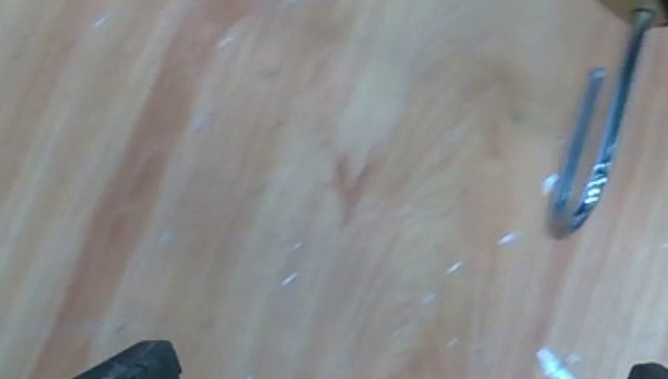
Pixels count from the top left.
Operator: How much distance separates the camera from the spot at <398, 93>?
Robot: 29.0 cm, roughly.
